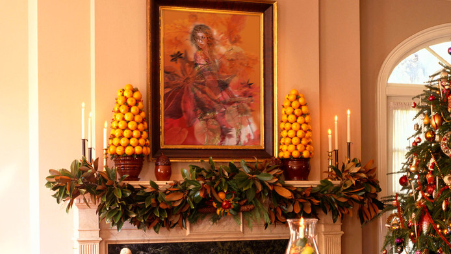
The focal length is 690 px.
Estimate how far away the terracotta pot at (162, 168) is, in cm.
543.4
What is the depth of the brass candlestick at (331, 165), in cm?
578.1
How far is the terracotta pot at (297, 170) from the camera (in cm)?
573.8
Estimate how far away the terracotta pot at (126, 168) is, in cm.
531.6
